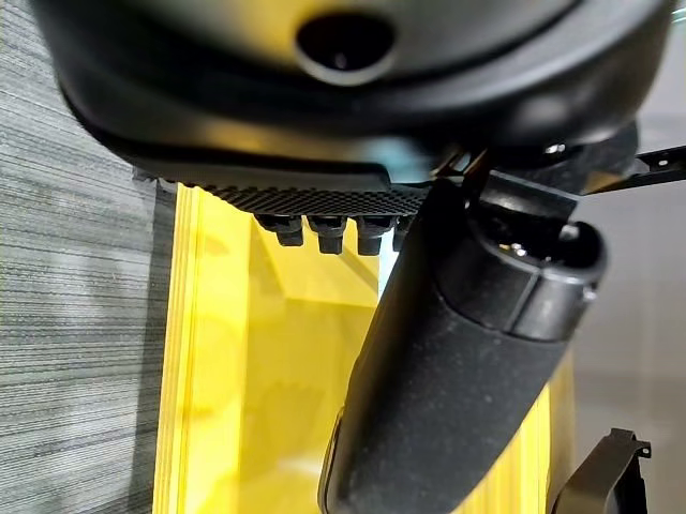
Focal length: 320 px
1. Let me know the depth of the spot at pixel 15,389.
It's about 38.1 centimetres away.
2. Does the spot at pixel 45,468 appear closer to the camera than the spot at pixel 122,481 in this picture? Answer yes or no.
yes
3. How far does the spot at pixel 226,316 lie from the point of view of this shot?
It's about 42.9 centimetres away.
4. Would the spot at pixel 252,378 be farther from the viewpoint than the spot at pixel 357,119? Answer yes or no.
yes
